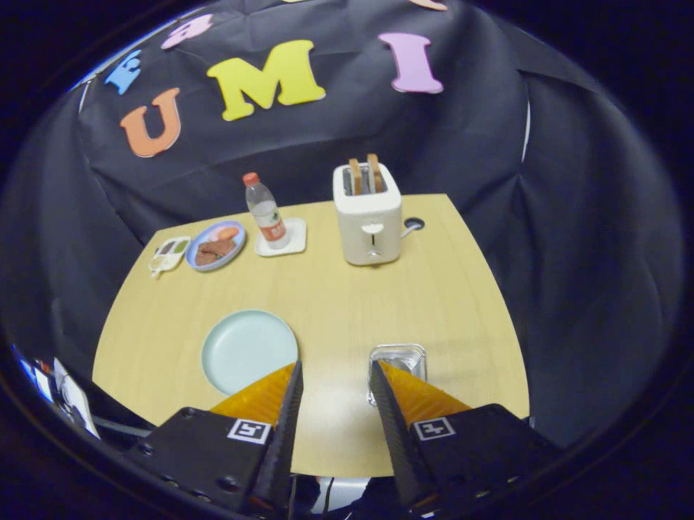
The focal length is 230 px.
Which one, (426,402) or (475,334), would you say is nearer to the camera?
(426,402)

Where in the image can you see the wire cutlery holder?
[398,359]

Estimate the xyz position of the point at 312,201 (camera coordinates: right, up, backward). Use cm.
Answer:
(-12.3, 24.3, -81.8)

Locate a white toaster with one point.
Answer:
(368, 217)

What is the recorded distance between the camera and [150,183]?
2.134 feet

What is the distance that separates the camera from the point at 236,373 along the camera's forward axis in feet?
1.139

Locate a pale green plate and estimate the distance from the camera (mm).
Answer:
(248, 349), 386 mm

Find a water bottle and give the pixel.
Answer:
[265,211]

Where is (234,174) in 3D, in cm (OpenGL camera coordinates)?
(-39.7, 35.5, -70.9)

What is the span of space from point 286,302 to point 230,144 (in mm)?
634

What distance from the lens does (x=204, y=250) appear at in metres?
0.573

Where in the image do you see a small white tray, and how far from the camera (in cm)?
[170, 255], 59.1 cm

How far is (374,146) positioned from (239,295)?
64.0 cm

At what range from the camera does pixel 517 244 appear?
752 mm

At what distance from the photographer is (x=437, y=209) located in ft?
2.056

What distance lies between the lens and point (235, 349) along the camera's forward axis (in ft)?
1.261

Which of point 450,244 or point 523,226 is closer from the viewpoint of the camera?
point 450,244

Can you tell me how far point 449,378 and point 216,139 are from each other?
97.1 cm

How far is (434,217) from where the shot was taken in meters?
0.602

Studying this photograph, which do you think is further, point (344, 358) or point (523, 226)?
point (523, 226)

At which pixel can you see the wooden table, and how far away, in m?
(331, 289), 0.478 m

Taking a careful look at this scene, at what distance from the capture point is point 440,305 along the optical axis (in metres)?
0.419

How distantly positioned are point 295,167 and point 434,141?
0.484m
